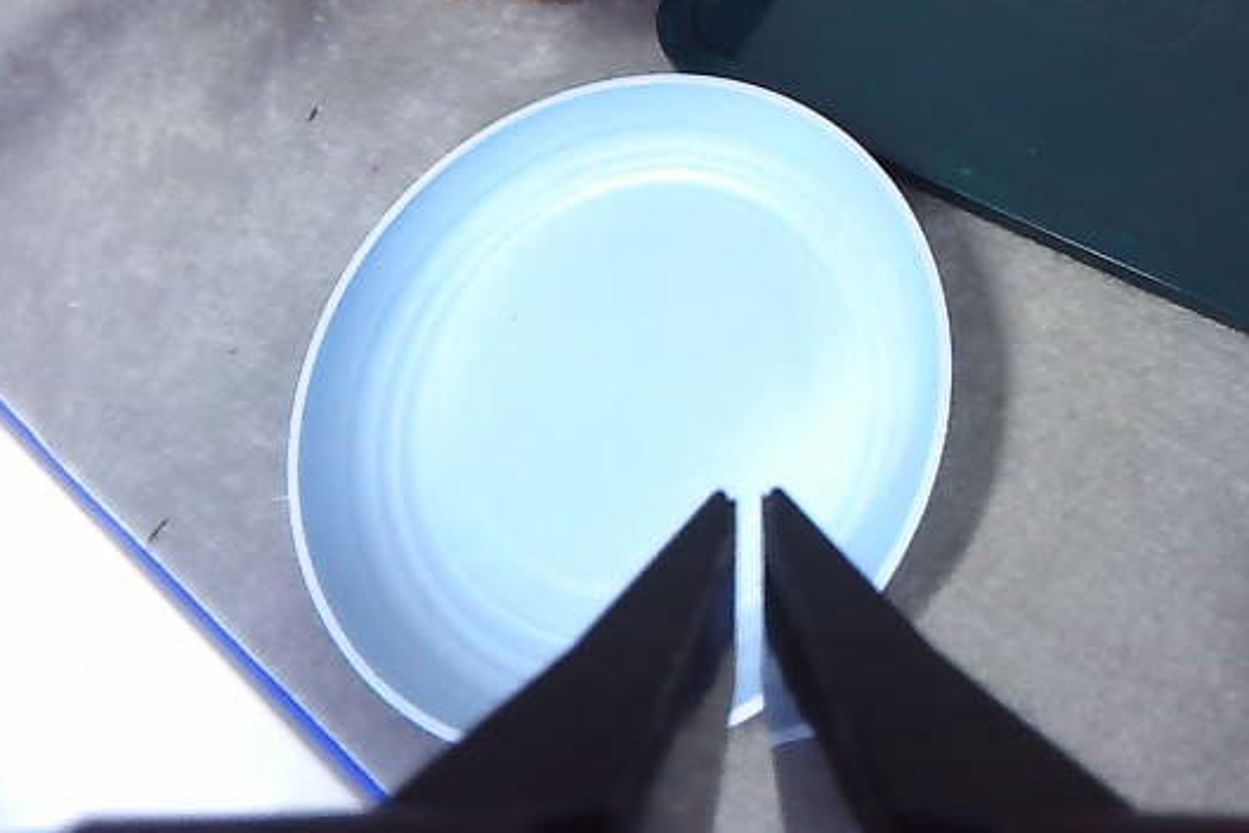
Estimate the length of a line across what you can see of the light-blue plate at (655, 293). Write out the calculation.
Actual span ~ 19.0 cm
Edge pixels: (294, 423), (949, 380)
Span in the image = sqrt((949 - 294)**2 + (423 - 380)**2) = 656 px
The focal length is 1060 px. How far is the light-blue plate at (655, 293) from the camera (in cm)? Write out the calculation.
Distance = focal length * actual span / span in the image = 1060 * 19.0 / 656 = 30.7 cm
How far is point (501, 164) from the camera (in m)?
0.340
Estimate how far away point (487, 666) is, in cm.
28.6
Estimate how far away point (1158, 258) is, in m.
0.285
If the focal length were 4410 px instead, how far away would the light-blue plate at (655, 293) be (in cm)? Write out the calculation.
Distance = focal length * actual span / span in the image = 4410 * 19.0 / 656 = 127.7 cm
